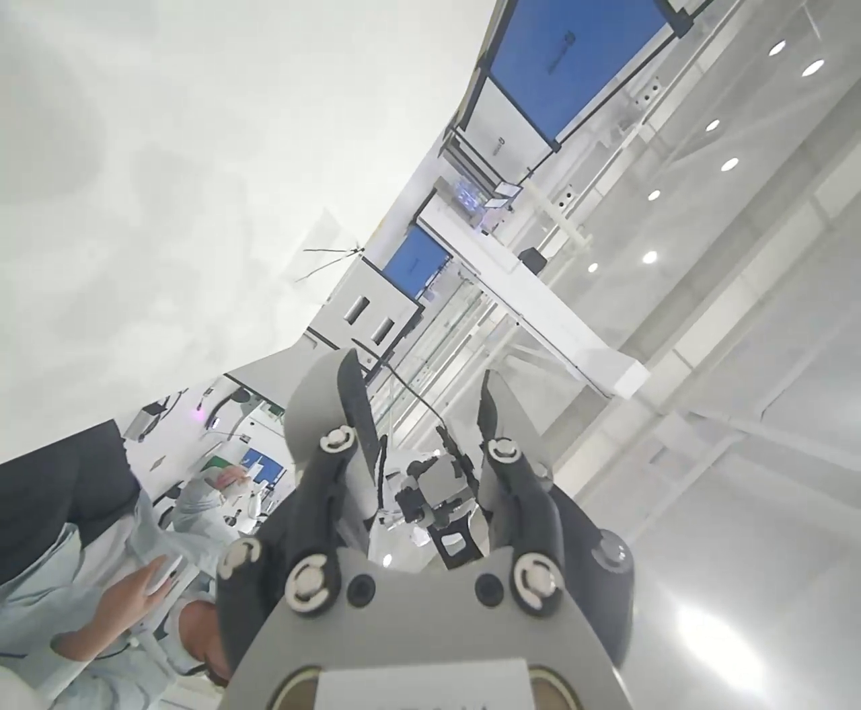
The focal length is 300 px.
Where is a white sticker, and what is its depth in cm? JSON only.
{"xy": [488, 684], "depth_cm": 4.7}
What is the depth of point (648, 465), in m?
2.99
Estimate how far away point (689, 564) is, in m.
2.50
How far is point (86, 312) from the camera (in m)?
0.15
